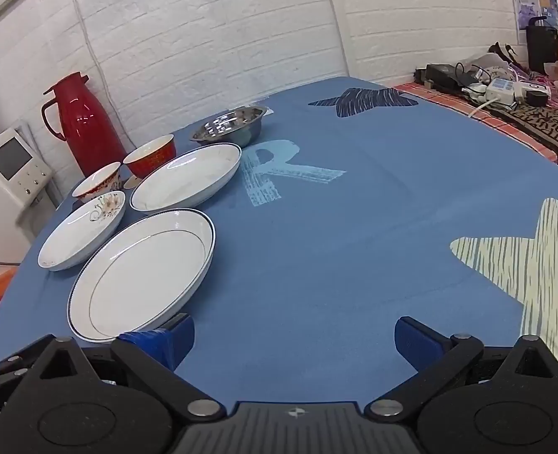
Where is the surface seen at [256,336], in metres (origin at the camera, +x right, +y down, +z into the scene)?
(-0.017, 0.078, 0.213)

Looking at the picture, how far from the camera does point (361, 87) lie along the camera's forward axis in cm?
66.7

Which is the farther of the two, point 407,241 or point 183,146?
point 183,146

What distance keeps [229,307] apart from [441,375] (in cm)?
20.0

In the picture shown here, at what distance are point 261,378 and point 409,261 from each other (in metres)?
0.140

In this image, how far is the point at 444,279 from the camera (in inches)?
8.01

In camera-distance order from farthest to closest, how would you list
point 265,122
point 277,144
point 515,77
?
point 515,77 > point 265,122 > point 277,144

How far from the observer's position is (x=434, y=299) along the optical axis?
7.59 inches

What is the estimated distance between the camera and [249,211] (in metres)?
0.349

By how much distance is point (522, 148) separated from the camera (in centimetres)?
30.3

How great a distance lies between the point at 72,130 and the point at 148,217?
53.7cm

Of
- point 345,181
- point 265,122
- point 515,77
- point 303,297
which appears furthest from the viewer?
point 515,77

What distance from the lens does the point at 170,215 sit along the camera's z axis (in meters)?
0.340

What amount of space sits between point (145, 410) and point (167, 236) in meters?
0.299

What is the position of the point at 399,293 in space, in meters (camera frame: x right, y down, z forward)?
(0.085, 0.047, 0.207)

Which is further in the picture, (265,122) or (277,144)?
(265,122)

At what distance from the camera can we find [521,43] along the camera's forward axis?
2.758 ft

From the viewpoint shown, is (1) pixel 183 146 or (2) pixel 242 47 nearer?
(1) pixel 183 146

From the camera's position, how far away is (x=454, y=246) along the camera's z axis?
224 mm

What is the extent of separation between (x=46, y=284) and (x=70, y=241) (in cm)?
9.2

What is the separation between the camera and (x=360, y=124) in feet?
1.545

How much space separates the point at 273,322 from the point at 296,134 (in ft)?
1.187

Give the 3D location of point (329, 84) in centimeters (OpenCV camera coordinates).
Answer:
(12.9, -37.7, 75.8)
